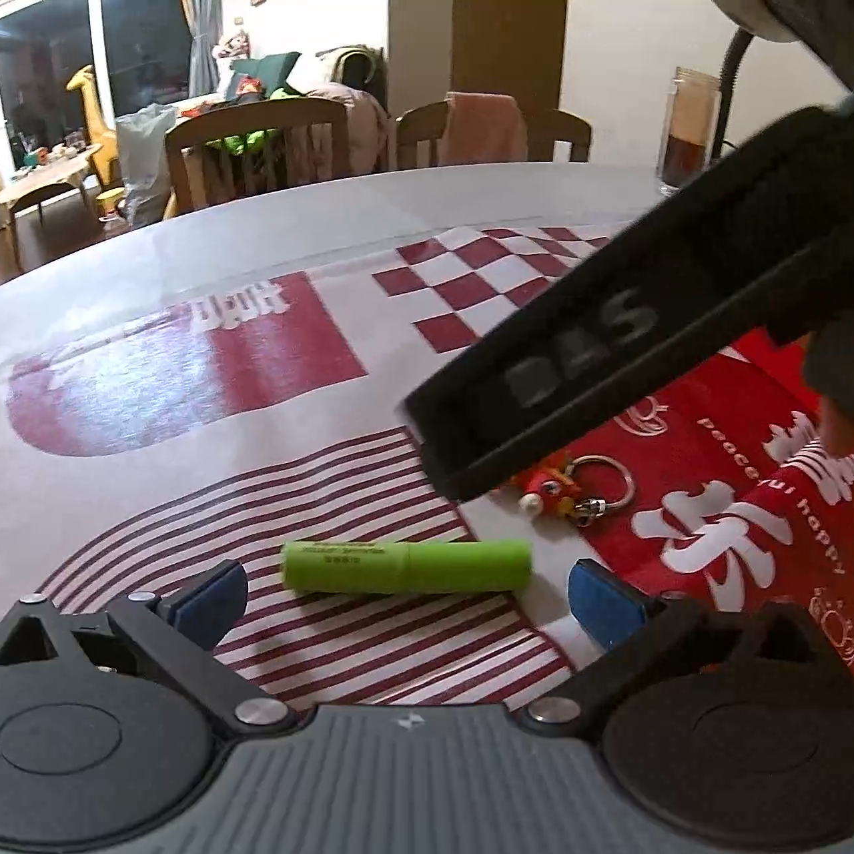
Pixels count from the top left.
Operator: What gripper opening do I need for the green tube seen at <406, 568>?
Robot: 0.017 metres
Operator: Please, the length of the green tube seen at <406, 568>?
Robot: 0.080 metres
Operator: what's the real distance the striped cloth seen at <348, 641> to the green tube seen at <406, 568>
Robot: 0.030 metres
